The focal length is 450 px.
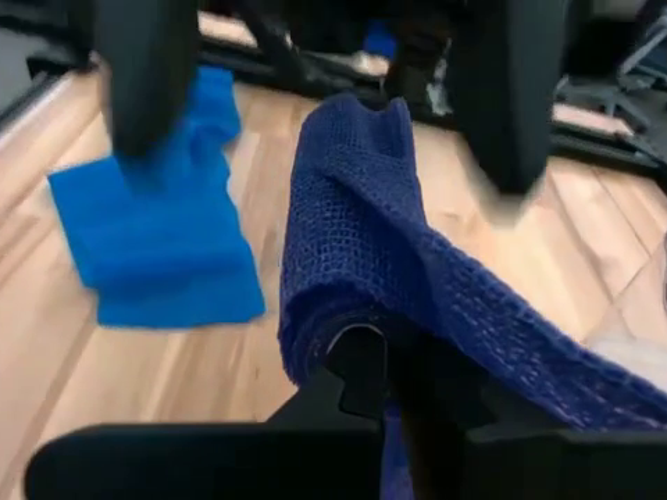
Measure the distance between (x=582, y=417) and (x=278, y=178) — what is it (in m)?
0.36

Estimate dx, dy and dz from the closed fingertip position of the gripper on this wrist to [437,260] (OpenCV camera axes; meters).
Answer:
(0.007, -0.017, -0.019)

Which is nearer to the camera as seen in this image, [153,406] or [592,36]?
[592,36]

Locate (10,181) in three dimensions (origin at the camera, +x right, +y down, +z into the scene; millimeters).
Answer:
(-240, -51, 339)

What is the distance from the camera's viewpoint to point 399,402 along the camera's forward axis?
0.294 feet

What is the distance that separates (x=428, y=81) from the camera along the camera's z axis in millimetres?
526

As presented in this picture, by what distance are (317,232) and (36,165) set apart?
1.130ft

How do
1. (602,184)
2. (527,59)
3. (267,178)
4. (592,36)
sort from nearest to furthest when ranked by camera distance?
(527,59) < (592,36) < (267,178) < (602,184)

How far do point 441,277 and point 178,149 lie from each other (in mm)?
330

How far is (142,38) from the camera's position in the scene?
67 millimetres

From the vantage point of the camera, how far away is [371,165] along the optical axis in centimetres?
12.2

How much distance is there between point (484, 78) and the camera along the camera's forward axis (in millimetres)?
84

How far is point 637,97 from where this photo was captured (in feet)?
11.26

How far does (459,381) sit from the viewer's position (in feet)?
0.23

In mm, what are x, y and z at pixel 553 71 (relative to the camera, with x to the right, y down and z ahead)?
(35, -29, 71)

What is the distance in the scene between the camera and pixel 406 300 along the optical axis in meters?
0.09

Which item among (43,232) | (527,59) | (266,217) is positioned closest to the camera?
(527,59)

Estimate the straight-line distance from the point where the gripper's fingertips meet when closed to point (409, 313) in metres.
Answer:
0.02

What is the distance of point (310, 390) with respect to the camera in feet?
0.22

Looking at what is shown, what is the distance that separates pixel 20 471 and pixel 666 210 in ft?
2.16

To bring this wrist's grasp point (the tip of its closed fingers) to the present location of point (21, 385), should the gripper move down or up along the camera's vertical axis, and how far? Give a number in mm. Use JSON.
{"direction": "down", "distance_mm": 52}

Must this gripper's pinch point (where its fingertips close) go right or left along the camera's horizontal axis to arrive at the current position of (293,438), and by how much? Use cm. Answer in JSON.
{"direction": "left", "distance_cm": 1.7}

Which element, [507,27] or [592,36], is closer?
[507,27]

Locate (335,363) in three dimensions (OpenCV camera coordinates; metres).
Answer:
(0.000, 0.019, 0.076)

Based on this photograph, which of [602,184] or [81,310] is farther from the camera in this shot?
[602,184]

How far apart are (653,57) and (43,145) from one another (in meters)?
3.64

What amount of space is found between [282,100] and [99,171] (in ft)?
0.77
